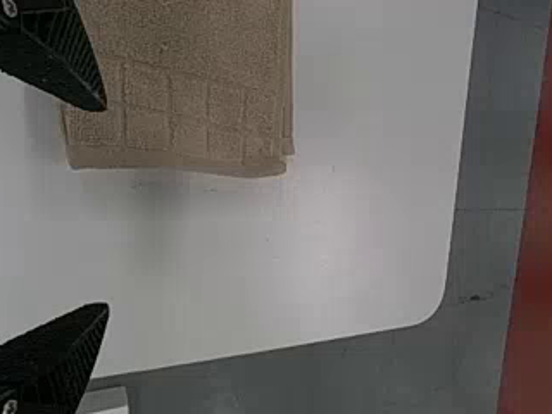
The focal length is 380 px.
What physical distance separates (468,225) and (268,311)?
5.251 ft

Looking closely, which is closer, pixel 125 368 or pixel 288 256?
pixel 125 368

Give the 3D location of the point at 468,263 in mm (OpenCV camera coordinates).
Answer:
(859, 251, 1716)

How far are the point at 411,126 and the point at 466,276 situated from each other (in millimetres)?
1593

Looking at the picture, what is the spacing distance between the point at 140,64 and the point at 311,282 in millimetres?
223

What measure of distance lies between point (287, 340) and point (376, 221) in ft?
0.45

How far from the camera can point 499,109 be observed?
66.01 inches

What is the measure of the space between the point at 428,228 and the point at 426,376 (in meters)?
1.58

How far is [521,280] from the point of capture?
76.41 inches

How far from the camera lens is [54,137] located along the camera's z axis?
0.23 meters

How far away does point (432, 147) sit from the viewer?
0.38 m

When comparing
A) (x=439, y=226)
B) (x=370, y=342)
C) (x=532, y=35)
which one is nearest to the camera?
(x=439, y=226)

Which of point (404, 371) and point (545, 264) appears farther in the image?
point (545, 264)

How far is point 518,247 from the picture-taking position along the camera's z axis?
188.5 centimetres

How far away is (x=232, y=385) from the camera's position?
1222 mm

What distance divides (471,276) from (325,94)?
1.71 meters

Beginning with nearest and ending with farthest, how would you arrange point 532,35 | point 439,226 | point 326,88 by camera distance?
1. point 326,88
2. point 439,226
3. point 532,35

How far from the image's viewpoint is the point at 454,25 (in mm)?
372

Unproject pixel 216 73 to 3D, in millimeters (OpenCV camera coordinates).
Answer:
(-45, -99, 275)

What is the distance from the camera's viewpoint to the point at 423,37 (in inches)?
14.01

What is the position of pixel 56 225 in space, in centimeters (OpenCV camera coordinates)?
(-14.7, 1.2, 24.2)

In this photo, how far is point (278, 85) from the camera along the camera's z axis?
299 mm

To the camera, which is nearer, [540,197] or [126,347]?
[126,347]
